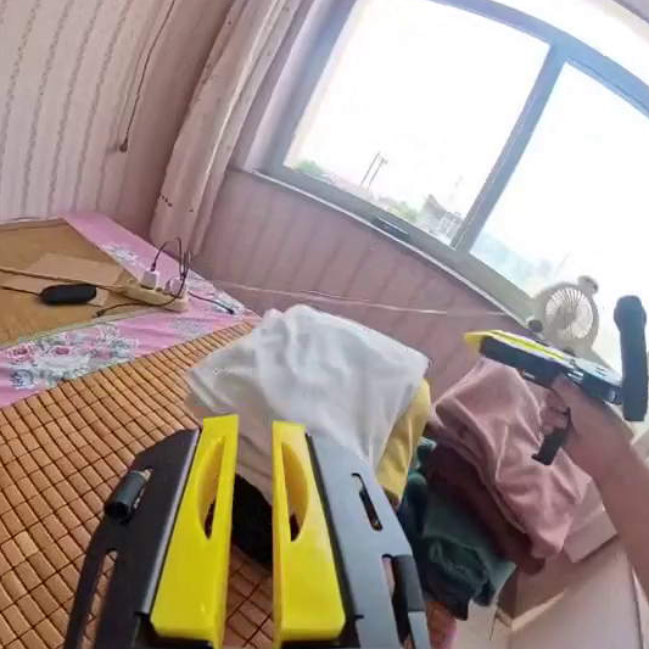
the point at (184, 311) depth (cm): 101.2
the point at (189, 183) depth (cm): 161.7
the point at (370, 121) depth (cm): 169.4
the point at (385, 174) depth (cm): 172.7
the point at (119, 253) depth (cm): 125.8
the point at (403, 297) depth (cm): 159.2
